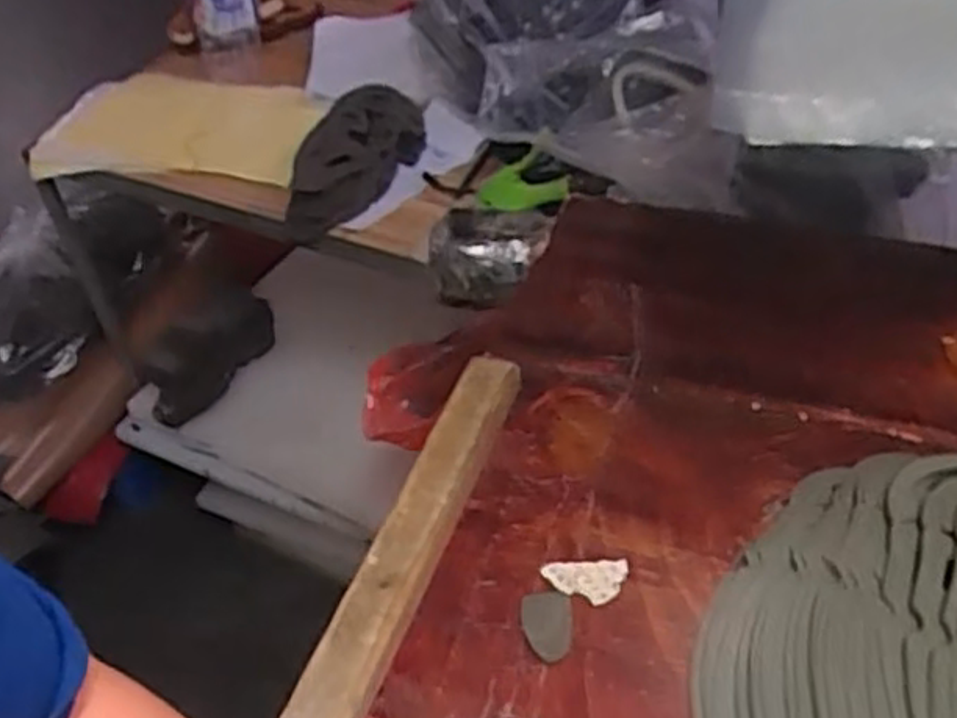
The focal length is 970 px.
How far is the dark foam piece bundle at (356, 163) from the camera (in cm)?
112.6
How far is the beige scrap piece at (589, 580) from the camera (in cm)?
52.6
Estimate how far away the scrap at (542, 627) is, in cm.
51.0
